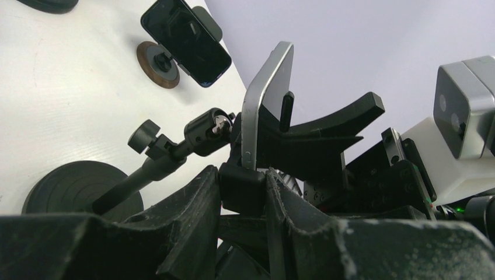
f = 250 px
**Question:** Does the black base plate near (81, 180) come after or before the image centre in a left-to-right scan?
**Answer:** before

**Question:** If the camera pans steadily, which direction, left or right, keeps the black base plate near (81, 180) in view the longest?
**Answer:** left

